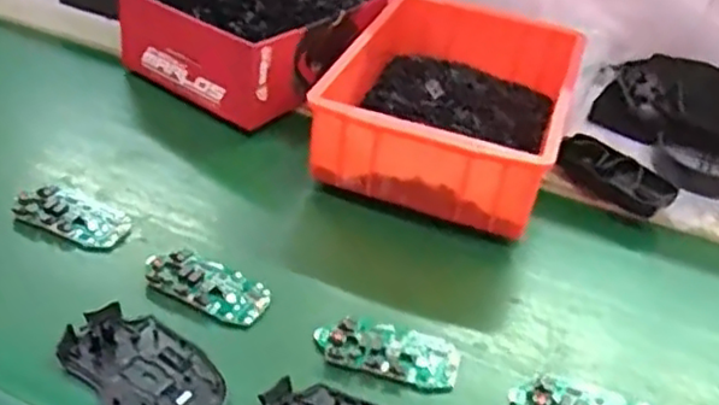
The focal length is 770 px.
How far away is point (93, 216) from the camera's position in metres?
0.63

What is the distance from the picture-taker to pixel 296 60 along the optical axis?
73.6cm

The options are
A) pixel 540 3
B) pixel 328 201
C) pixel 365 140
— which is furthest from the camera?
pixel 540 3

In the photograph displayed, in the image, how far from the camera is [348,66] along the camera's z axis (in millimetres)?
698

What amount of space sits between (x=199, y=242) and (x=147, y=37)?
0.25 meters

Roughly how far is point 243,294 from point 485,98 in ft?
1.19

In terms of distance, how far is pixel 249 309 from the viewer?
56.5 centimetres

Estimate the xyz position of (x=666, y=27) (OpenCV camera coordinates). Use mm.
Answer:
(360, -206, 911)

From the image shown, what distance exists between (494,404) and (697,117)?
0.45 meters

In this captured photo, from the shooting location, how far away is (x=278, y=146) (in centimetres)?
73.9

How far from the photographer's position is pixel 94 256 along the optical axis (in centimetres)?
58.9

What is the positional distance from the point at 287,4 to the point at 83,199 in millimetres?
351

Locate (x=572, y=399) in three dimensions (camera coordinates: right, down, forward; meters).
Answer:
(0.141, 0.130, 0.526)

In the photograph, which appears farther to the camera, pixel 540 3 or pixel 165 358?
pixel 540 3

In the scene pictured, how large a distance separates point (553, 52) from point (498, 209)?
0.28 meters

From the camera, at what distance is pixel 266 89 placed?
28.80 inches

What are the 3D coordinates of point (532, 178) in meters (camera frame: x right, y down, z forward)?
(0.140, -0.019, 0.630)

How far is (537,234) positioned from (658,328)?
117 millimetres

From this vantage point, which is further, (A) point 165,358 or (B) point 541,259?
(B) point 541,259

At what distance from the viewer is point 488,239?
0.66m

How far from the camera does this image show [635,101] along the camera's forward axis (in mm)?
856

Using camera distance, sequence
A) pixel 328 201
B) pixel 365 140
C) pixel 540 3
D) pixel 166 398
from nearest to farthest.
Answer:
pixel 166 398, pixel 365 140, pixel 328 201, pixel 540 3

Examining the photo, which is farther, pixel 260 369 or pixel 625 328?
pixel 625 328
